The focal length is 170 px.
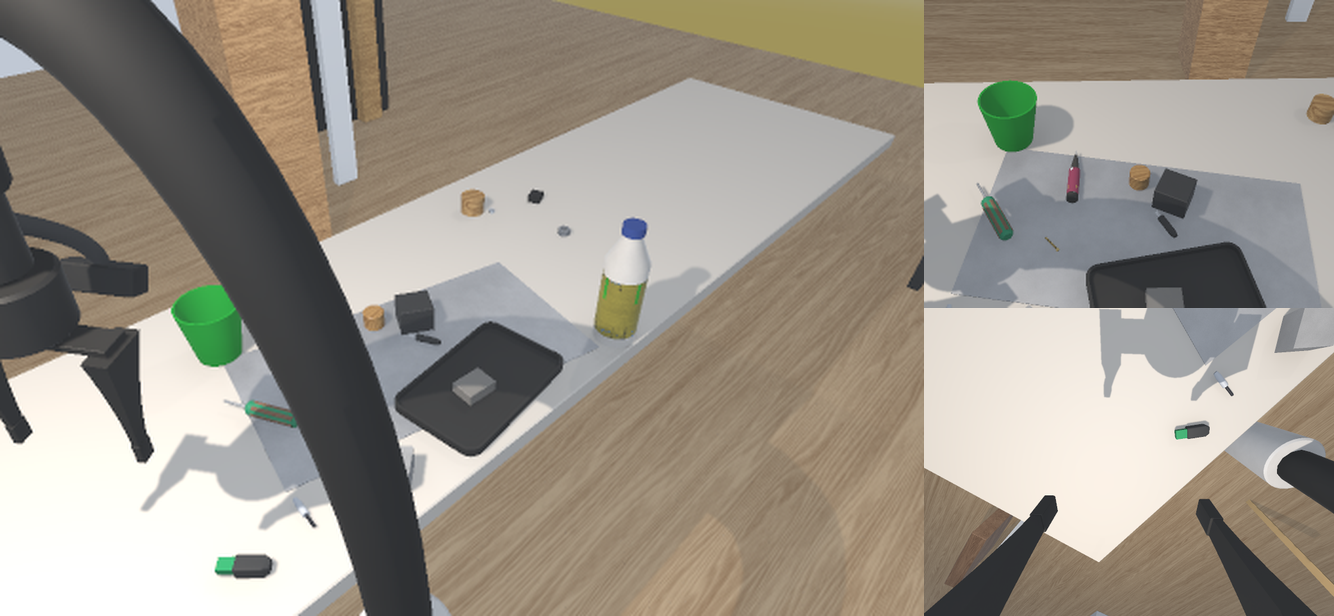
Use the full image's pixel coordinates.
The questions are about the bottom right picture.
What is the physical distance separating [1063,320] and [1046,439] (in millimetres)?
170

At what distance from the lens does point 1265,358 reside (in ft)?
0.76

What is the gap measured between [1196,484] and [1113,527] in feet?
3.46

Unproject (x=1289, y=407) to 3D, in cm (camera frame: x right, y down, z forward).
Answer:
(97.0, -32.7, 103.4)

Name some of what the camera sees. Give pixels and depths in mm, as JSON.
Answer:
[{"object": "plug", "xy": [1222, 382], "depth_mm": 239}, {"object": "block", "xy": [1306, 330], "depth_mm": 194}]

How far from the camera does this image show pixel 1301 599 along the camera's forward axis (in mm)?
1801

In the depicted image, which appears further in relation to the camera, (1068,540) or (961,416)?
(1068,540)

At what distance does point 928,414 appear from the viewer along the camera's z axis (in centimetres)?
28.0

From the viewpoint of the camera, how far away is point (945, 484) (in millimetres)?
1361

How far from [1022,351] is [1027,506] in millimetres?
278

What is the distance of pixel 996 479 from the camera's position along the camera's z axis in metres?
0.33

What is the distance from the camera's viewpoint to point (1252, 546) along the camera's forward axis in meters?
1.51

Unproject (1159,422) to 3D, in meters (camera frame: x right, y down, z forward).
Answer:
(0.049, -0.063, 0.272)

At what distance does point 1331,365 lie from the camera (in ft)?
3.08

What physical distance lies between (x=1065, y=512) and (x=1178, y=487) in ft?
0.77

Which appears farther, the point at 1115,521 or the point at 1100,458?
the point at 1115,521

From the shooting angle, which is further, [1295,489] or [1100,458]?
[1295,489]

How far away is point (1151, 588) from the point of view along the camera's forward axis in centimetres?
181.8
